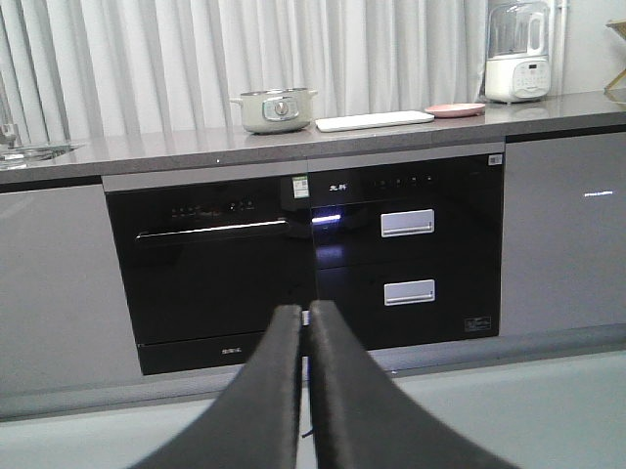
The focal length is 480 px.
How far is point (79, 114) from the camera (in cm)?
195.7
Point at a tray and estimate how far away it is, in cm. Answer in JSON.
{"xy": [376, 120], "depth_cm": 167.7}
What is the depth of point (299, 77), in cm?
193.6
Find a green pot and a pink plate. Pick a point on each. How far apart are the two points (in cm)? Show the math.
Green pot: pixel (277, 109), depth ≈ 156.0 cm
Pink plate: pixel (456, 109), depth ≈ 162.8 cm
Gap across the image ≈ 59.7 cm
Depth gap = 162.8 − 156.0 = 6.8 cm
Straight-line distance = √(gap across the image² + depth gap²) = √(59.7² + 6.8²) = 60.1 cm
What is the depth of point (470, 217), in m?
1.501
